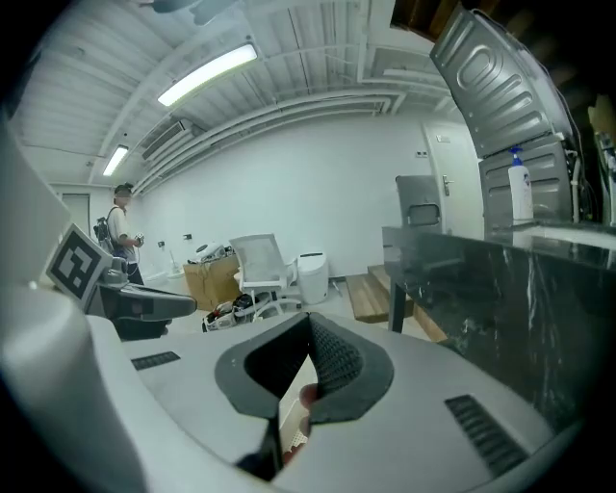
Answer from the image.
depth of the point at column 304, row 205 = 204.3 cm.
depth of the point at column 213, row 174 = 219.3 cm.
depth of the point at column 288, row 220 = 209.8 cm.
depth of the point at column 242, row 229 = 221.9 cm.
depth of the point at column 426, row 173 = 175.0 cm.
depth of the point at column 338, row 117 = 182.0 cm.
